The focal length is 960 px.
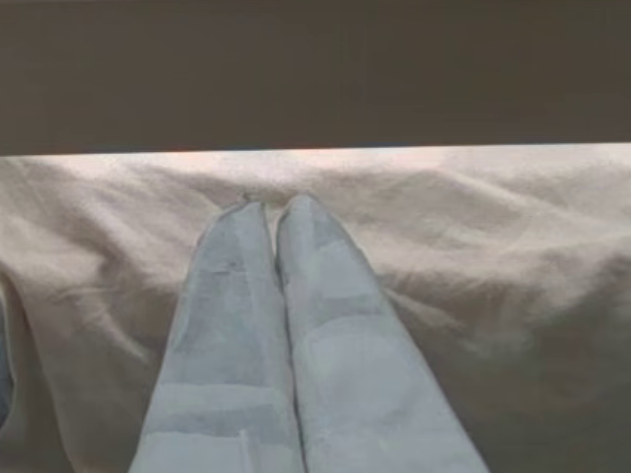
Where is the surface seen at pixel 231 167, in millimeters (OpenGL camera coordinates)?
(-70, 56, -780)

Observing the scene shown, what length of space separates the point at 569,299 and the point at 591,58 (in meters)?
0.313

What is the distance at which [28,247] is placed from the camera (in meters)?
0.742

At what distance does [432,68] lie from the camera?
485 mm

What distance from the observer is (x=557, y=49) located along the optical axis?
1.598 ft

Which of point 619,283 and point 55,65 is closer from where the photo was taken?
point 55,65

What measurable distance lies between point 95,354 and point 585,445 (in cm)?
40.3

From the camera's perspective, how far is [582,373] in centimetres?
78.1

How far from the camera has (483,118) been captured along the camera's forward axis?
20.16 inches

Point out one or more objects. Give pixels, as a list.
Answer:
- cloth-draped shelf (426, 333)

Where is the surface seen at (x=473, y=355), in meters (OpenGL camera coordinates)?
(0.122, -0.094, -0.771)

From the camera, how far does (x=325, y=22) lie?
1.509ft

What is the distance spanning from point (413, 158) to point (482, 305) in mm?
130

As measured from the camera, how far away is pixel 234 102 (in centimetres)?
48.5

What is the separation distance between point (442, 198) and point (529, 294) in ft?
0.336

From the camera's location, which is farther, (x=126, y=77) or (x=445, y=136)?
(x=445, y=136)

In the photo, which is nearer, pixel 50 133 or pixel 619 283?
pixel 50 133

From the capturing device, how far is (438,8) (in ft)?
1.519
